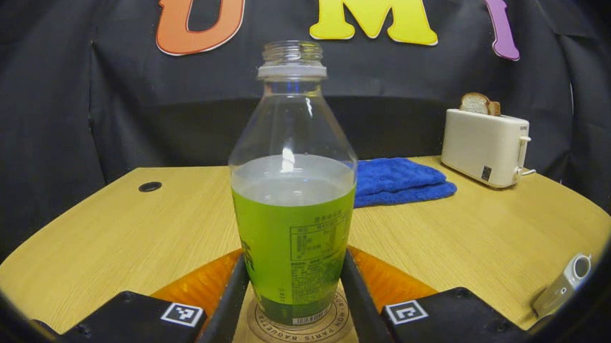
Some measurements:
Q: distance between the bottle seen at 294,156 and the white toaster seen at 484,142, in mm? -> 431mm
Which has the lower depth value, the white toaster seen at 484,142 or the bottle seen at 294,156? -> The bottle
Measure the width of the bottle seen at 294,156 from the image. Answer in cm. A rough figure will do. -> 6cm
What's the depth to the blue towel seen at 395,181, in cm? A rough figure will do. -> 33cm
